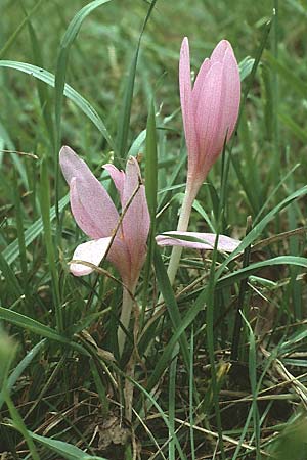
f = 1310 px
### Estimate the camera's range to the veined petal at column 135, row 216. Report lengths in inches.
Looks like 18.7 inches.

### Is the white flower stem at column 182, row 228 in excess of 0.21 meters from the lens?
yes

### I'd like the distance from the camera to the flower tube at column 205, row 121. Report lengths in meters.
0.484 meters.

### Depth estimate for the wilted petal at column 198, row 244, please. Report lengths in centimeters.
About 47.6 centimeters.

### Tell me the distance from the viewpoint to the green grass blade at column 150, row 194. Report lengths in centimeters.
Around 47.0 centimeters.

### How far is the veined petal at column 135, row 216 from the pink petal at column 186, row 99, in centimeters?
~4.8 centimeters

